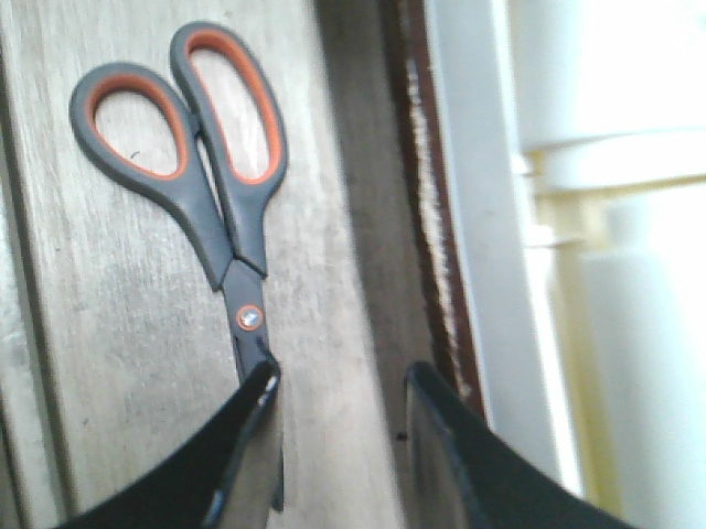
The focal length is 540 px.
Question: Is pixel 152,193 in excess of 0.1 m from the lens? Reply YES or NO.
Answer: YES

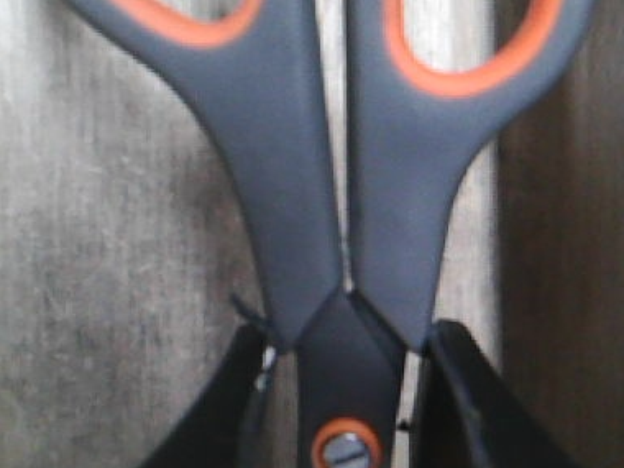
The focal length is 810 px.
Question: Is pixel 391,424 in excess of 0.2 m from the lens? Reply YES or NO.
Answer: NO

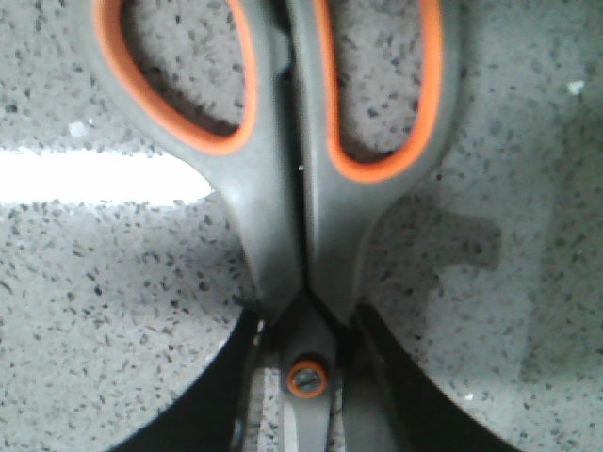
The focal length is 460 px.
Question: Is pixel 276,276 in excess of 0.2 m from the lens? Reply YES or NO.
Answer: NO

